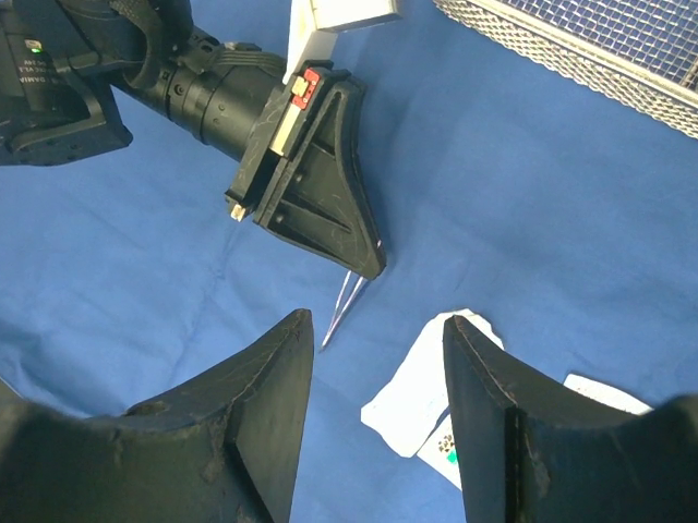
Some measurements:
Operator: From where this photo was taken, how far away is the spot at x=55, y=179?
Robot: 445 mm
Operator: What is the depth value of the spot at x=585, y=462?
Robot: 46 mm
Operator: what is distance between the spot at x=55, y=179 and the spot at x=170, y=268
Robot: 149 mm
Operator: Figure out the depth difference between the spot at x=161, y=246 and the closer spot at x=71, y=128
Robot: 133 mm
